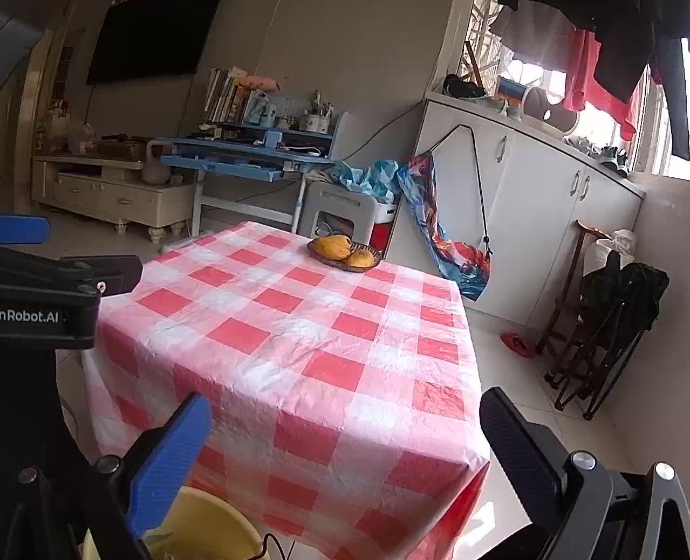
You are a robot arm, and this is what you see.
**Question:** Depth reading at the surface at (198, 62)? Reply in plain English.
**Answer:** 1.49 m, roughly.

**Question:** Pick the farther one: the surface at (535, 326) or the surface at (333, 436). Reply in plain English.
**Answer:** The surface at (535, 326) is the farther one.

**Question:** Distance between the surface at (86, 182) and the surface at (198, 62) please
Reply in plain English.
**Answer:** roughly 0.98 m

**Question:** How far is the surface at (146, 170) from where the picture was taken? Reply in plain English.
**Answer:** I'd say 1.46 m.

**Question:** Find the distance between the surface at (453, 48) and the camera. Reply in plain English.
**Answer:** About 1.38 m from the camera.

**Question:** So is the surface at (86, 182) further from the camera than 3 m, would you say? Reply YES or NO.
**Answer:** NO.

